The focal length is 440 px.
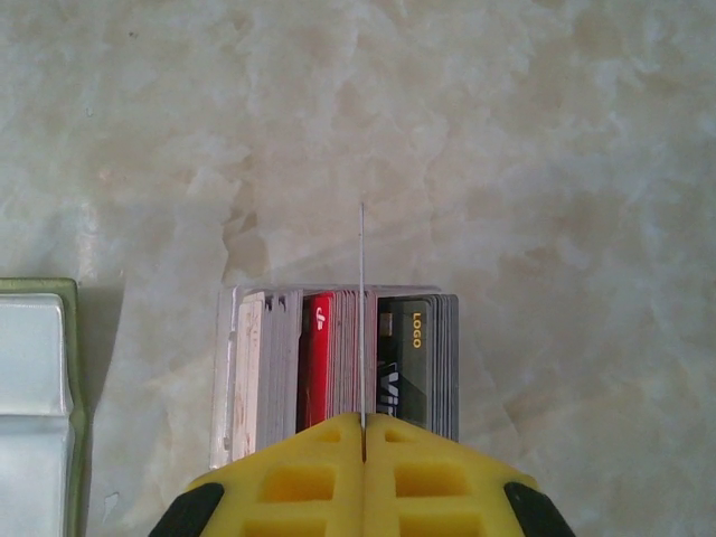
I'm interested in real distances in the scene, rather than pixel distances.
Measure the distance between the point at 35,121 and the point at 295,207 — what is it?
0.167 m

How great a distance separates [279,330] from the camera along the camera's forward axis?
203 millimetres

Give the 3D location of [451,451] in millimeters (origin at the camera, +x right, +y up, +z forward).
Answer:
(16, -30, 74)

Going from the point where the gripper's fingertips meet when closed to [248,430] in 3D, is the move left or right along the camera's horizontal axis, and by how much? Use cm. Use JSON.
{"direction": "left", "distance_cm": 5.0}

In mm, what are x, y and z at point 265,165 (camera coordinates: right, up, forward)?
(-57, 67, 272)

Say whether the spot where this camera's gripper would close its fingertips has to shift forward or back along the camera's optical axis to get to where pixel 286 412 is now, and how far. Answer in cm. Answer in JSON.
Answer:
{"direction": "forward", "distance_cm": 10.6}

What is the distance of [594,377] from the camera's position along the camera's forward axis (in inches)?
10.61

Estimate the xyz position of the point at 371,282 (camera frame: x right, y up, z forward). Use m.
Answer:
(0.008, -0.006, 0.267)

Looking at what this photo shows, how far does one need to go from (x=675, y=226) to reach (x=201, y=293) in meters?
0.304

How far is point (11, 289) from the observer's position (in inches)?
8.87

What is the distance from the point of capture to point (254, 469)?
2.69 inches

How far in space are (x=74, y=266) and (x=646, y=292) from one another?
1.153 feet

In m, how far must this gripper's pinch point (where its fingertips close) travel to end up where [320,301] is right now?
0.115

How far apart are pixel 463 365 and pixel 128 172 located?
234 millimetres

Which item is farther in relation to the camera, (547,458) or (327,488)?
(547,458)

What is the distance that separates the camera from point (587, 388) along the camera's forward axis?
26.8cm

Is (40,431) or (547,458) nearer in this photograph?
(40,431)

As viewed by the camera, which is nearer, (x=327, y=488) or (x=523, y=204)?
(x=327, y=488)

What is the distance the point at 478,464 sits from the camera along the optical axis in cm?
6.9

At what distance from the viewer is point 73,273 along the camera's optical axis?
25.5 centimetres

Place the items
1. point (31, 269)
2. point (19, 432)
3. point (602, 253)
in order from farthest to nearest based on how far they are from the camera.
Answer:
1. point (602, 253)
2. point (31, 269)
3. point (19, 432)

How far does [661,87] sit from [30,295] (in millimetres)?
408

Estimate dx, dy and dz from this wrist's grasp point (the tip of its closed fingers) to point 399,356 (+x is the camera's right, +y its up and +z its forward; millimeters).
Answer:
(18, -2, 105)

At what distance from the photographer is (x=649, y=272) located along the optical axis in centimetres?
28.0

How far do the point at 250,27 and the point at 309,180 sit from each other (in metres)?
0.110

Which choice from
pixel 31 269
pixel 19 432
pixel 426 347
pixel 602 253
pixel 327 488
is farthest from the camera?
pixel 602 253

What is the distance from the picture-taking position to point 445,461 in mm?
71
